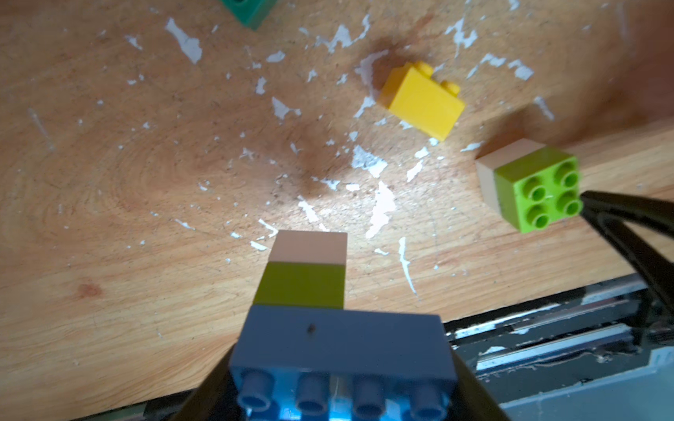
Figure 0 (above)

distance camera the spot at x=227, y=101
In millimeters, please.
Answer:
143
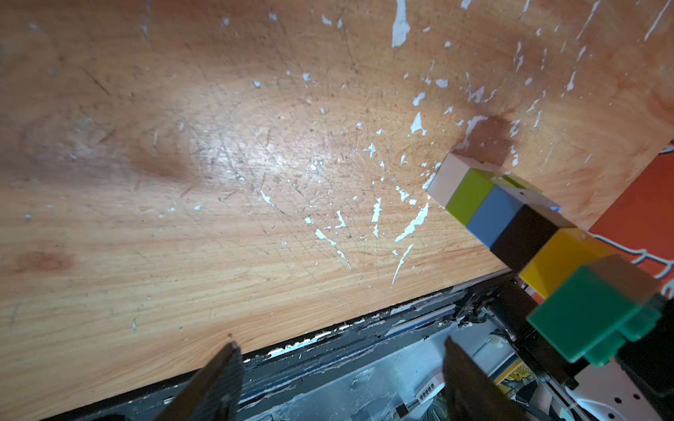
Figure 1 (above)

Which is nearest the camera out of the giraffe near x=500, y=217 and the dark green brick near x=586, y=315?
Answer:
dark green brick
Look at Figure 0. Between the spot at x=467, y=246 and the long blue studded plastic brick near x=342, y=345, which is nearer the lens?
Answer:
long blue studded plastic brick near x=342, y=345
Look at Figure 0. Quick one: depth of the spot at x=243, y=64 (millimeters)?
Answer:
136
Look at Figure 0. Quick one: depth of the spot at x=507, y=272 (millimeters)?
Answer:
205
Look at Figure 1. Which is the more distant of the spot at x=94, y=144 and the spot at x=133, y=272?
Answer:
spot at x=133, y=272
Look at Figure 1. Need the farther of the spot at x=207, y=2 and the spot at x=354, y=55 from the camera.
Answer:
spot at x=354, y=55
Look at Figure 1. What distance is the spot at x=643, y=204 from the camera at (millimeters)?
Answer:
506
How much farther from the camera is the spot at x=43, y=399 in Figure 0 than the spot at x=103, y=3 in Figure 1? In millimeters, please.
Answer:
158
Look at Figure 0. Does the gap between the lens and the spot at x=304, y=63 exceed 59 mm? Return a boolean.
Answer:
True
